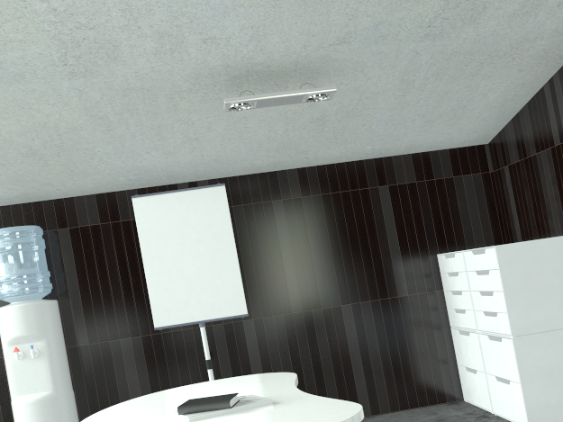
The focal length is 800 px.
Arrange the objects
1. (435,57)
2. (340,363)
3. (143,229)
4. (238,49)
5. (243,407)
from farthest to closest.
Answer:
1. (340,363)
2. (143,229)
3. (435,57)
4. (238,49)
5. (243,407)

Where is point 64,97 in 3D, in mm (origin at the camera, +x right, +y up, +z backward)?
(-1143, 596, -4311)

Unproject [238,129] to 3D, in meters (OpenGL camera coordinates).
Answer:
(-0.28, 0.52, -5.18)

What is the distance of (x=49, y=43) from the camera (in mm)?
3729

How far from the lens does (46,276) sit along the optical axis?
5.64 metres

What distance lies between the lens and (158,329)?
18.5 feet

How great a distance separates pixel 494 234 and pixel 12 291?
3.63 meters

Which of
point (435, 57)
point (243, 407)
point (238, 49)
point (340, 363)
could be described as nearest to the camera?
point (243, 407)

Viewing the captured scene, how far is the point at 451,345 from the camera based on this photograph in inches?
243

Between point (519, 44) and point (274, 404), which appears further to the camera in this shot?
point (519, 44)

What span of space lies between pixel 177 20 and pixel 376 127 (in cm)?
220

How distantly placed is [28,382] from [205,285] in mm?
1369

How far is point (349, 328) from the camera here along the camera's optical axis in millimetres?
6125

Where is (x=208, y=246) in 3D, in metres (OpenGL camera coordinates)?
(-0.52, -0.26, -5.68)

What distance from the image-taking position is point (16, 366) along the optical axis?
549 cm

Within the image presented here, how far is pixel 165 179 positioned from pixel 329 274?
1436mm

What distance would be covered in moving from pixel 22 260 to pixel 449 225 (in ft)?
10.5

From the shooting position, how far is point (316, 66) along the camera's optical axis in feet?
14.5

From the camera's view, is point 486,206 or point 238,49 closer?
point 238,49

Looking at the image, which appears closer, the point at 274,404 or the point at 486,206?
the point at 274,404

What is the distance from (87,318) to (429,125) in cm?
287

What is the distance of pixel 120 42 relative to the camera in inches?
150

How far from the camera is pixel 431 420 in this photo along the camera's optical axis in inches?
220
